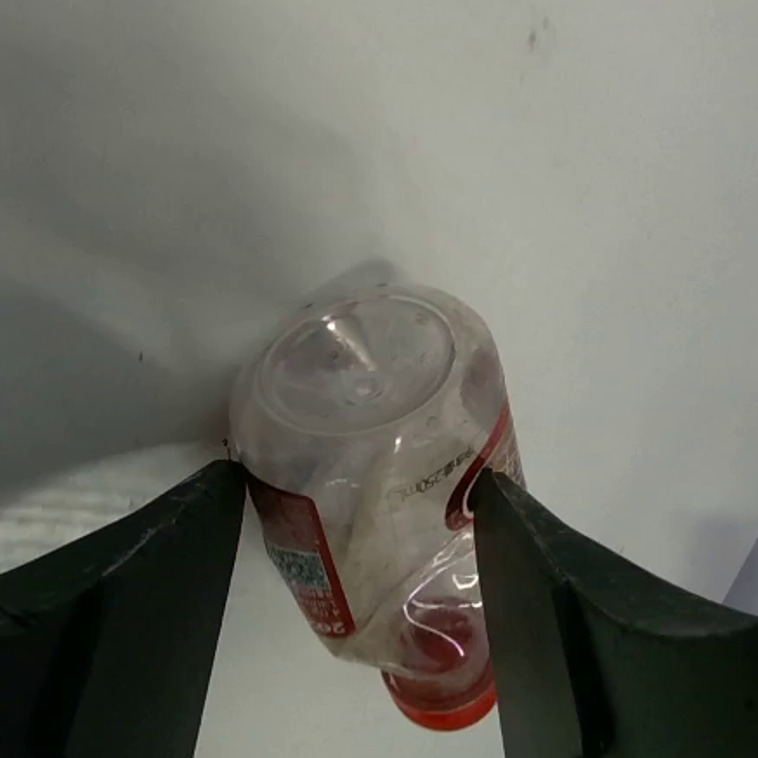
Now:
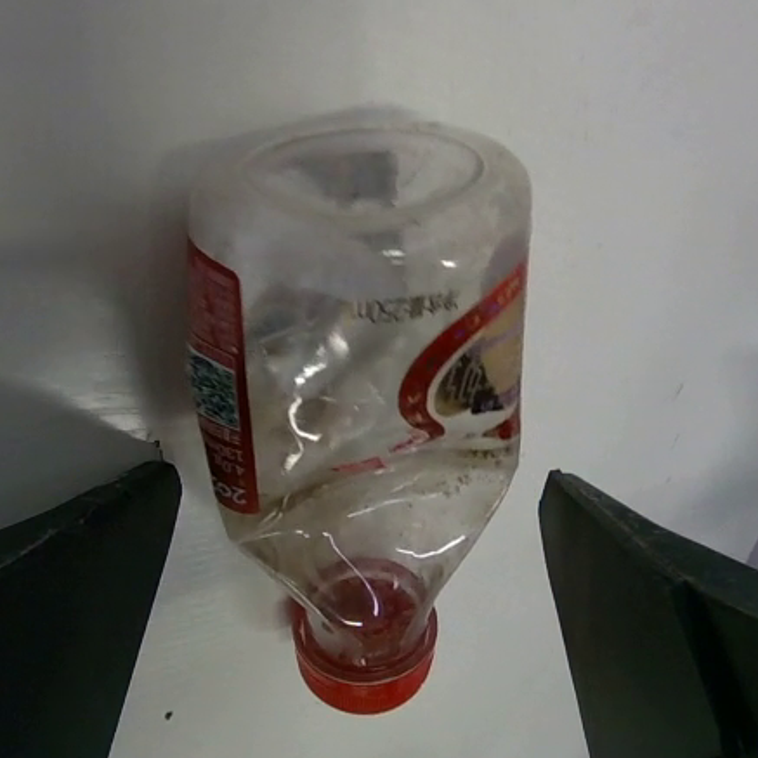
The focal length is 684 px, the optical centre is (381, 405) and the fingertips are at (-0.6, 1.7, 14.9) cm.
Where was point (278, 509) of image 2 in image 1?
[370, 621]
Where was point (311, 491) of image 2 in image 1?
[389, 594]
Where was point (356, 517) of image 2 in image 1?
[422, 588]
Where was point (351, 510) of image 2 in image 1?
[417, 587]
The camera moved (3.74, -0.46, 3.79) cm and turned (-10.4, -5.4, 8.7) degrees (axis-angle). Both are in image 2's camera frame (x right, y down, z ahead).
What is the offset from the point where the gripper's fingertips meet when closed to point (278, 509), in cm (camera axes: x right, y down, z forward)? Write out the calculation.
Same point in image 1: (370, 621)
Lens distortion: small
Without the rotation = (370, 621) rotated by (10.4, 5.4, -8.7) degrees = (456, 486)
Parallax in x = 456 - 278 = 178 px
Pixels from centre = 456 - 381 = 75 px
Depth = (focal length * move right - pixels from centre * move ahead) / parallax = (684 * 3.74 - 75 * 3.79) / 178 = (2558.16 - 284.25) / 178 = 2273.91 / 178 = 12.8 cm
Right of the camera = (x - centre x) * depth / focal length = (278 - 381) * 12.8 / 684 = -1.9 cm
Down from the camera = (y - centre y) * depth / focal length = (509 - 405) * 12.8 / 684 = 1.9 cm
From the fingertips = (right, down, depth) - fingertips = (-1.9, 1.9, 12.8) - (-0.6, 1.7, 14.9) = (-1.3, 0.2, -2.1) cm
Is that point where the fingertips would close? maybe
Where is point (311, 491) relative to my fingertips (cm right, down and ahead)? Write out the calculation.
Same point in image 1: (389, 594)
Lens distortion: small
Without the rotation = (389, 594) rotated by (10.4, 5.4, -8.7) degrees = (471, 459)
Parallax in x = 471 - 311 = 160 px
Pixels from centre = 471 - 381 = 90 px
Depth = (focal length * move right - pixels from centre * move ahead) / parallax = (684 * 3.74 - 90 * 3.79) / 160 = (2558.16 - 341.1) / 160 = 2217.06 / 160 = 13.9 cm
Right of the camera = (x - centre x) * depth / focal length = (311 - 381) * 13.9 / 684 = -1.4 cm
Down from the camera = (y - centre y) * depth / focal length = (491 - 405) * 13.9 / 684 = 1.7 cm
From the fingertips = (right, down, depth) - fingertips = (-1.4, 1.7, 13.9) - (-0.6, 1.7, 14.9) = (-0.8, 0.0, -1.0) cm
Is that point where the fingertips would close? yes
